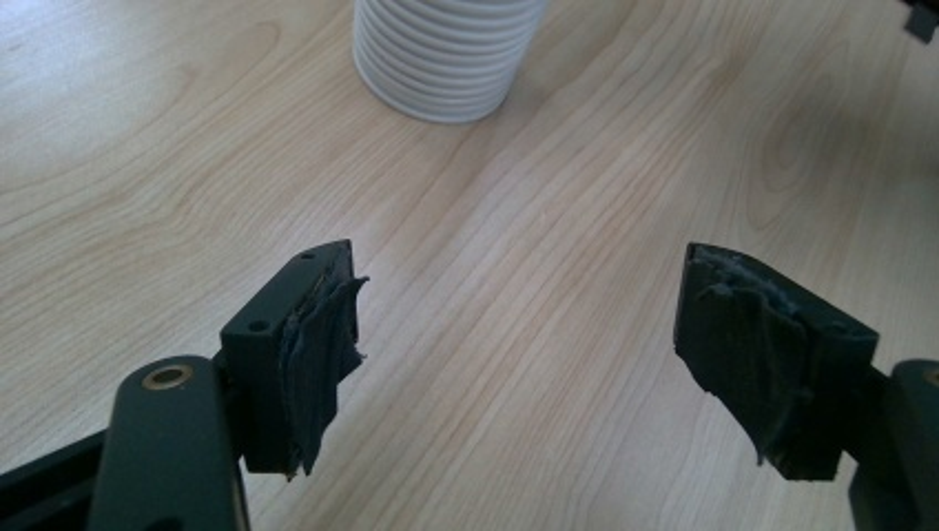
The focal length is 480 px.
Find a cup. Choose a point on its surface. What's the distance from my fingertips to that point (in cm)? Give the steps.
Where the fingertips would meet: at (512, 273), depth ≈ 11.2 cm
Cup: at (439, 49), depth ≈ 17.3 cm
Forward = object depth - fingertip depth = 17.3 - 11.2 = 6.1 cm
Right of the fingertips ≈ -2.1 cm
Down from the fingertips ≈ -8.0 cm
Total distance = sqrt(forward^2 + right^2 + down^2) = sqrt(6.1^2 + (-2.1)^2 + (-8.0)^2) = 10.3 cm
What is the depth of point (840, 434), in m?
0.071
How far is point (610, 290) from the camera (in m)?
0.189
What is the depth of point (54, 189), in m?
0.156
